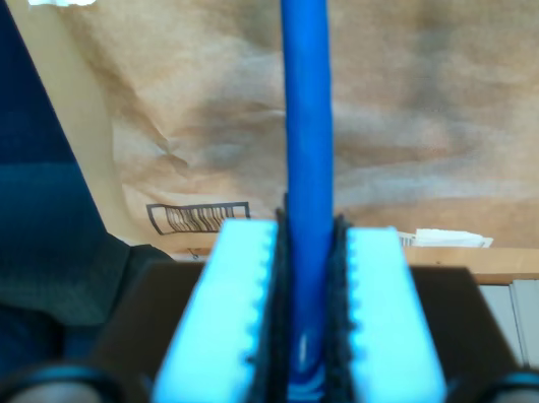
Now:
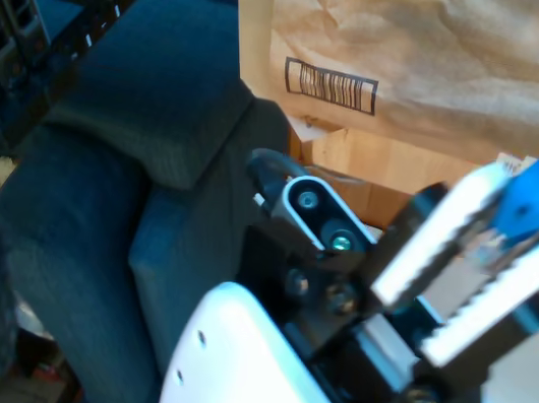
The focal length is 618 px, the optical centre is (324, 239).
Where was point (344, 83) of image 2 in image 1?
[214, 213]
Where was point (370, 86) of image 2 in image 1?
[241, 208]
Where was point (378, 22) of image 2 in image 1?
[228, 149]
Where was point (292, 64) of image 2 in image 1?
[155, 210]
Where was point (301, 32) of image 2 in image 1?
[153, 179]
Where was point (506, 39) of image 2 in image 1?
[357, 132]
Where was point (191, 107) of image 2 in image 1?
[81, 239]
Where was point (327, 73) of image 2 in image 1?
[194, 208]
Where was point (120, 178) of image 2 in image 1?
[27, 336]
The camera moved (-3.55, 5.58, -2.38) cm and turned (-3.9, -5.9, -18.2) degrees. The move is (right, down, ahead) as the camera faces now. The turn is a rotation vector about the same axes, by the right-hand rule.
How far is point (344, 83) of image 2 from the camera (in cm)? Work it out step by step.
In image 1: (214, 213)
Lens distortion: small
With the camera's turn undone = (214, 213) rotated by (3.9, 5.9, 18.2) degrees = (297, 149)
Disparity in y = 149 − 83 = 66 px
Pixels from centre = 149 − 239 = -90 px
Depth = (focal length × move down − pixels from centre × move ahead) / disparity = (618 × 5.58 − (-90) × (-2.38)) / 66 = (3448.44 − 214.2) / 66 = 3234.24 / 66 = 49.0 cm
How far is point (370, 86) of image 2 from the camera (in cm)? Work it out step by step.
In image 1: (241, 208)
Lens distortion: small
With the camera's turn undone = (241, 208) rotated by (3.9, 5.9, 18.2) degrees = (324, 152)
Disparity in y = 152 − 86 = 66 px
Pixels from centre = 152 − 239 = -87 px
Depth = (focal length × move down − pixels from centre × move ahead) / disparity = (618 × 5.58 − (-87) × (-2.38)) / 66 = (3448.44 − 207.06) / 66 = 3241.38 / 66 = 49.1 cm
